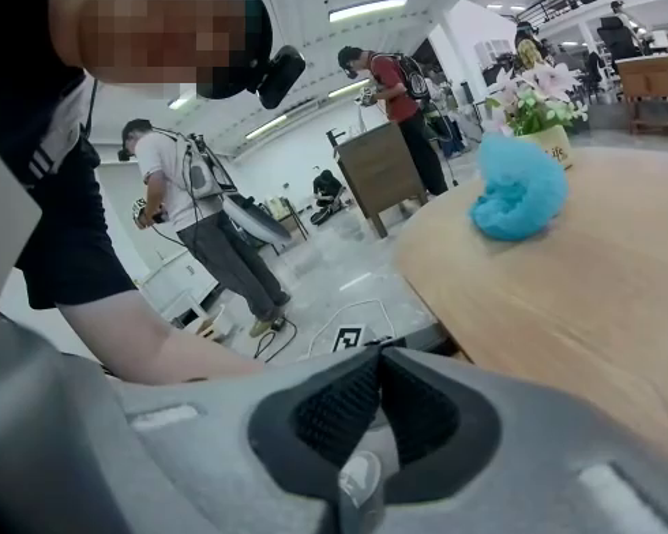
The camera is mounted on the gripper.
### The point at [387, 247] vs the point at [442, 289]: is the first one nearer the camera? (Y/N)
N

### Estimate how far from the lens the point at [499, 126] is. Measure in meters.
0.200 meters

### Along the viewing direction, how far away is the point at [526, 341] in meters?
0.094 meters

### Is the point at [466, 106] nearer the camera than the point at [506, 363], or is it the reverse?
the point at [506, 363]

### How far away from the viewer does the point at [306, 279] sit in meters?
1.720 meters

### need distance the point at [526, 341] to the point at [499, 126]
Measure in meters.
0.306 meters

